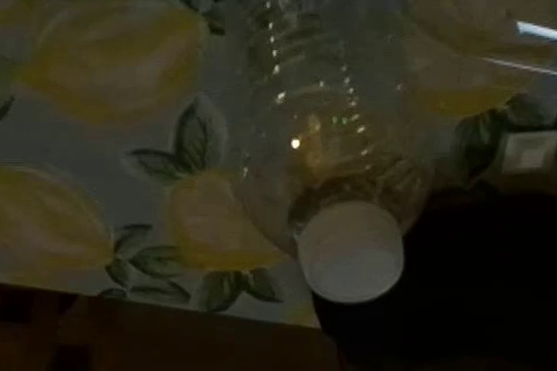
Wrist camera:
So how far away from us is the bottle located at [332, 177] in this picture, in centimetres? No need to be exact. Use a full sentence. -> The bottle located at [332, 177] lies at roughly 23 centimetres from the camera.
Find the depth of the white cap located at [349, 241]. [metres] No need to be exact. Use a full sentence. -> The white cap located at [349, 241] lies at roughly 0.22 metres from the camera.
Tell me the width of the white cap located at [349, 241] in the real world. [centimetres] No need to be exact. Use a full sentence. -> A gripper closing on the white cap located at [349, 241] needs an opening of about 3 centimetres.
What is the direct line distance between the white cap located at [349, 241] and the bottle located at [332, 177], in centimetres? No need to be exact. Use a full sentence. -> Between the white cap located at [349, 241] and the bottle located at [332, 177], the distance is 2 centimetres.
